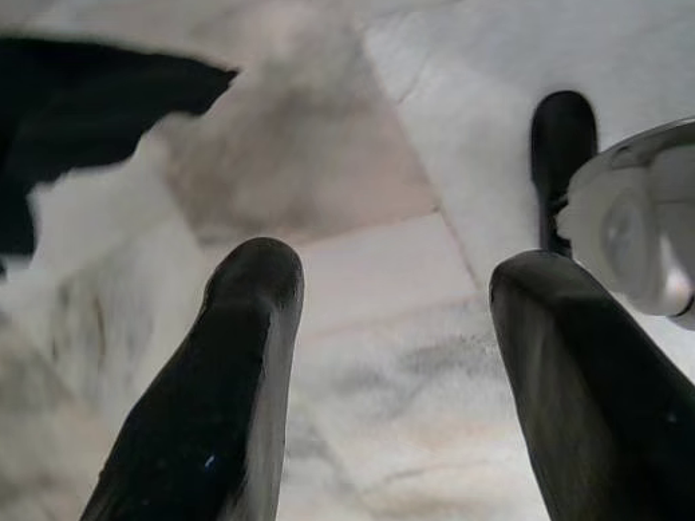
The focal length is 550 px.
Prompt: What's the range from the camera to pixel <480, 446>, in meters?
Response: 0.714

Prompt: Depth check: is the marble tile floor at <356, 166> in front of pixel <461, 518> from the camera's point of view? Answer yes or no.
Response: Yes

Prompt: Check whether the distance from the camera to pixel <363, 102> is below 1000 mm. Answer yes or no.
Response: Yes

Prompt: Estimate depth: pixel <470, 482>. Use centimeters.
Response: 74.4

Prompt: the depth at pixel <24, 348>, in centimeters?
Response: 84.1

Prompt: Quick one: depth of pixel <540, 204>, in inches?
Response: 23.4

